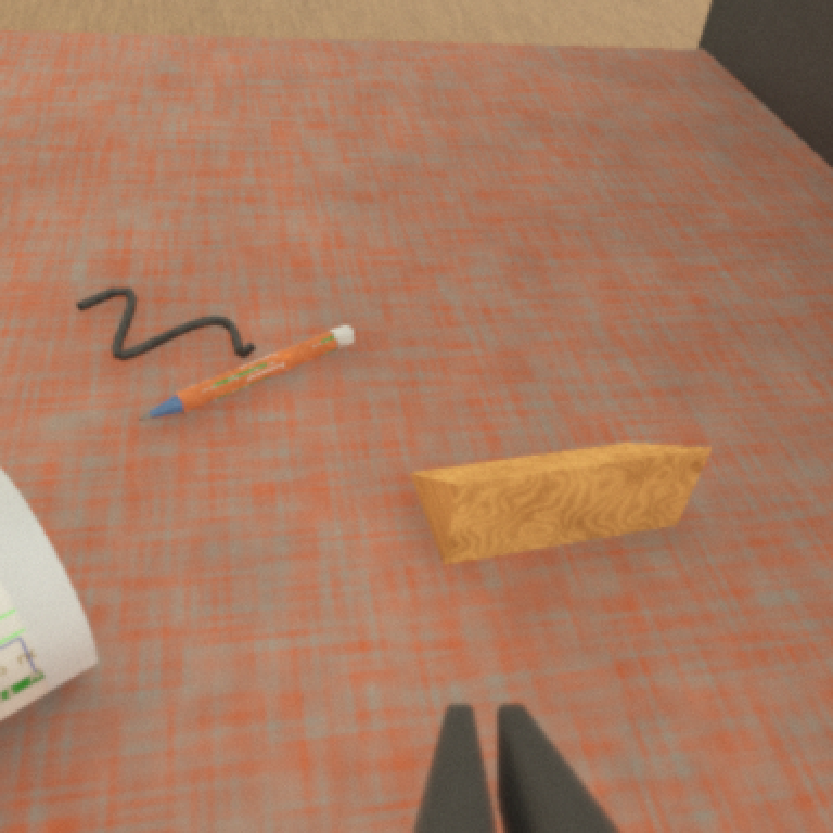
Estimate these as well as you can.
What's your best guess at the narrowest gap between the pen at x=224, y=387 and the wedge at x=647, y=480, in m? Approx. 0.079 m
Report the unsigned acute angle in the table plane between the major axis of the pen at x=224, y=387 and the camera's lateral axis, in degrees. Approx. 39 deg
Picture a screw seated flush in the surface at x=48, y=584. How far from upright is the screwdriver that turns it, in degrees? Approx. 50 deg
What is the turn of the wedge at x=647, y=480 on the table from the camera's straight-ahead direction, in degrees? Approx. 70 deg
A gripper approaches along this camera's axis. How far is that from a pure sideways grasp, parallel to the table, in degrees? Approx. 43 deg
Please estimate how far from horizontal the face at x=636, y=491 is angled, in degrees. Approx. 90 deg
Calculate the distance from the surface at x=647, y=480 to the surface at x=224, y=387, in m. Approx. 0.179 m
